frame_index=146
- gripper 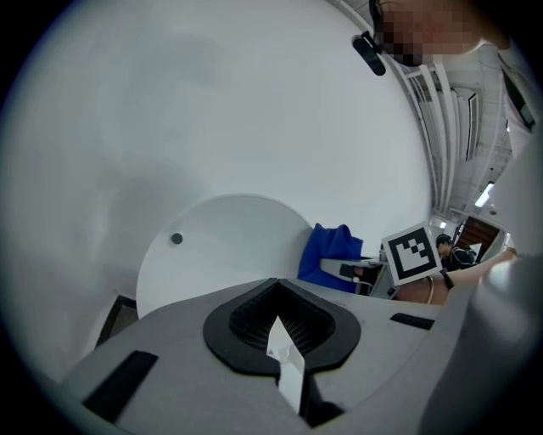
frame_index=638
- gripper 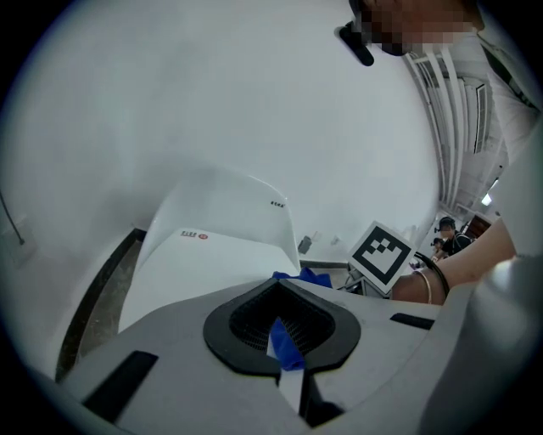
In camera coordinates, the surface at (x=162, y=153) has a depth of 461 mm.
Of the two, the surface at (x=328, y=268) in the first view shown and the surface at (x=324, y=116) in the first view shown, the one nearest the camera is the surface at (x=328, y=268) in the first view shown.
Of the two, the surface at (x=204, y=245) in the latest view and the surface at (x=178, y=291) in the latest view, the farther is the surface at (x=204, y=245) in the latest view.
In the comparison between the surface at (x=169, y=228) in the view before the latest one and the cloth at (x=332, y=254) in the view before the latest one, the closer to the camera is the surface at (x=169, y=228) in the view before the latest one.
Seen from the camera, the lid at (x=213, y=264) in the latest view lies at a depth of 242 mm.
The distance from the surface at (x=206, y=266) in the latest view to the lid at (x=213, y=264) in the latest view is 15 mm.
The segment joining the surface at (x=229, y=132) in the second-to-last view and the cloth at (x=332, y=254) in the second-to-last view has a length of 488 mm.
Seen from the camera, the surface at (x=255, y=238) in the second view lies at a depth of 413 mm.
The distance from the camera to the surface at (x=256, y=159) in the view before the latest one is 446 mm.
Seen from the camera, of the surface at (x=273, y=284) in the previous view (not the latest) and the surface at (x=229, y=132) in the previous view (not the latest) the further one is the surface at (x=229, y=132) in the previous view (not the latest).
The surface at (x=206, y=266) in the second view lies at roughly 231 mm from the camera.
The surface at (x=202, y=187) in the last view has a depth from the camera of 312 mm.
